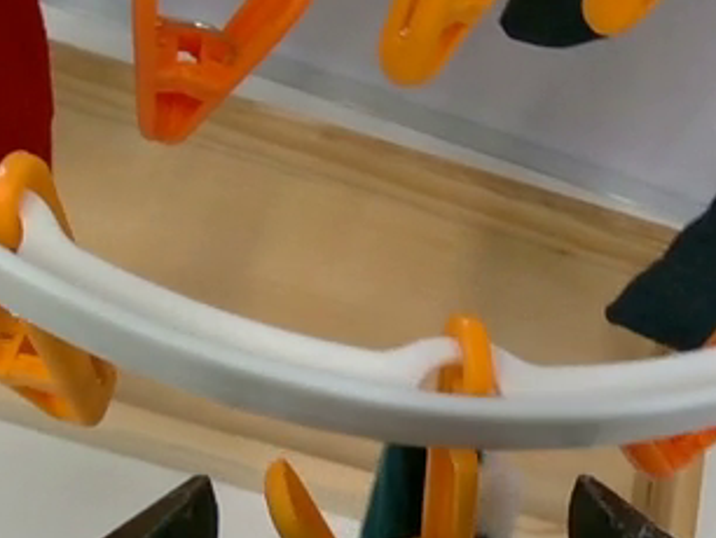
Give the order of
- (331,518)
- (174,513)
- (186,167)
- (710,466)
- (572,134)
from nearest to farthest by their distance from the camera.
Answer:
1. (174,513)
2. (331,518)
3. (710,466)
4. (186,167)
5. (572,134)

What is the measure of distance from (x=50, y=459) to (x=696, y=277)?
1.226 ft

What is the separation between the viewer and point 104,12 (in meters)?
0.72

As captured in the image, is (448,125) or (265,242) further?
(448,125)

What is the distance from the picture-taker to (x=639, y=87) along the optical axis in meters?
0.63

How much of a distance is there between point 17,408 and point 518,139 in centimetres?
40.7

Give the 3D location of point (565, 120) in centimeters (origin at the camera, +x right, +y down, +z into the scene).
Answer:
(15.2, -10.8, 68.0)

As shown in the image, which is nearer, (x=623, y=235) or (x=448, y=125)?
(x=623, y=235)

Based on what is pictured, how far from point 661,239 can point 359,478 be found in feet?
0.88

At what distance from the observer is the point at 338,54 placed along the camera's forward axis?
27.40 inches

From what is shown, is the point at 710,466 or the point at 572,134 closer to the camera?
the point at 710,466

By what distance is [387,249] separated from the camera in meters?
0.63

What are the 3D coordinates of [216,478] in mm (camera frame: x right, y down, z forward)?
(-83, 124, 537)

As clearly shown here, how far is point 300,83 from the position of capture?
71.0 cm

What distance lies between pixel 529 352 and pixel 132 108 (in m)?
0.32

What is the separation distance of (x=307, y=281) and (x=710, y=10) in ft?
0.99

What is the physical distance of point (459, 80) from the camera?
0.68m

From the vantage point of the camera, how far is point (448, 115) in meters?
0.71

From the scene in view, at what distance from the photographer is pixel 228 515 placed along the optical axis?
1.753ft

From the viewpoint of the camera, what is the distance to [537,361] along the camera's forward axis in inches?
23.67

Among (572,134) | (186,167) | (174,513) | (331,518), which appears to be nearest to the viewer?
(174,513)

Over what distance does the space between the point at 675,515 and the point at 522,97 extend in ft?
1.04

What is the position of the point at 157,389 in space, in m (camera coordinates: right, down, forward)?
(-0.124, 0.075, 0.573)
